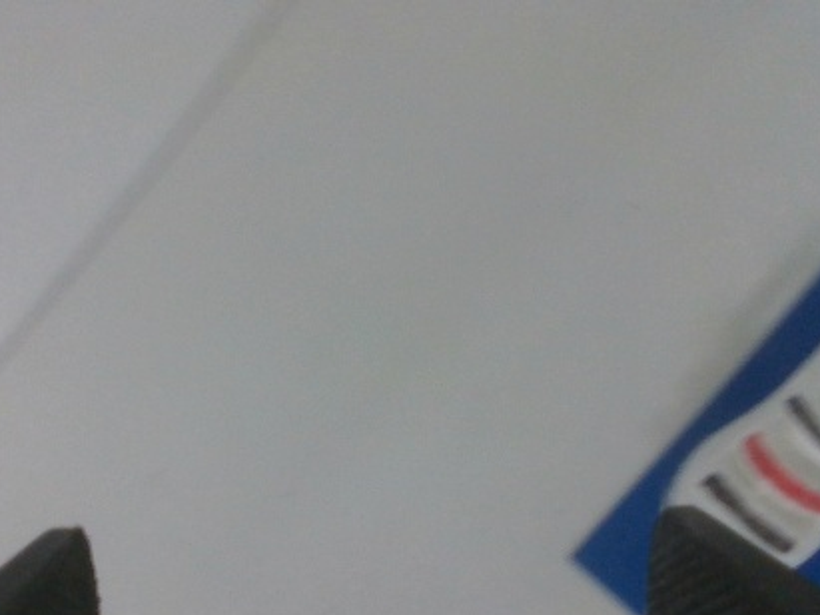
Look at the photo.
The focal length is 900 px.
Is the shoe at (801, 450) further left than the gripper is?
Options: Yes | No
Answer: No
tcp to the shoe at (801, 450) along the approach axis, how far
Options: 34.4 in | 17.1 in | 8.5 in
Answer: 8.5 in
